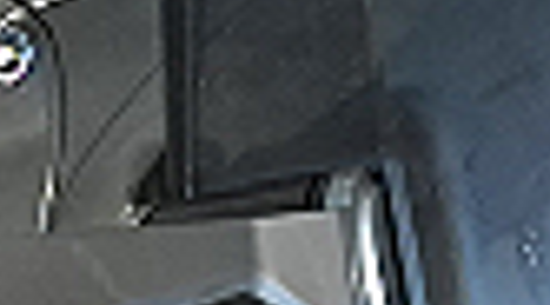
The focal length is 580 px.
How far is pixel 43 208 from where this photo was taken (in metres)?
0.54

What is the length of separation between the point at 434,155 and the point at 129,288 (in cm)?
28.2

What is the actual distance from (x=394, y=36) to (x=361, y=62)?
45 mm

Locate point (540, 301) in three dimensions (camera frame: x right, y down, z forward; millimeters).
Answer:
(164, 92, 359)

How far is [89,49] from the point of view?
1.831 feet

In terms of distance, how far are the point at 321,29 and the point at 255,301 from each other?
0.979ft

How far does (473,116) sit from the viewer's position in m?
0.40

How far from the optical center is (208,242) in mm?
217

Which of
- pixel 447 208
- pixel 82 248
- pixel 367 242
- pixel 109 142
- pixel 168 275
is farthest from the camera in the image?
pixel 109 142

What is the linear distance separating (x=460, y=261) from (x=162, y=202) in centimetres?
24.2

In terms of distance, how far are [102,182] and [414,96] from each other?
0.924 ft

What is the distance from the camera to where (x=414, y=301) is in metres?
0.36

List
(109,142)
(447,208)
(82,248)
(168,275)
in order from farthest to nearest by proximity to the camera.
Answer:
(109,142)
(447,208)
(168,275)
(82,248)

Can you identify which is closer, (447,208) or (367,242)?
(367,242)

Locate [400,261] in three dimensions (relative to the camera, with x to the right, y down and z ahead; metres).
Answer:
(0.079, 0.068, 0.364)

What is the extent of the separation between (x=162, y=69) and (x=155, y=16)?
5.5 centimetres

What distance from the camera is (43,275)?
0.14m

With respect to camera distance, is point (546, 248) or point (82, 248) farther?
point (546, 248)

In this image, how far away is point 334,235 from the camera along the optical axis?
1.006 feet

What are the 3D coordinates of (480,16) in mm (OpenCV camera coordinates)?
(147, -97, 409)

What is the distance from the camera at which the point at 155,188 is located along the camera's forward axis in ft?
1.61

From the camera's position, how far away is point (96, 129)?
53.4 cm

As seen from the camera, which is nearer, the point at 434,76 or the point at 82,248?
the point at 82,248
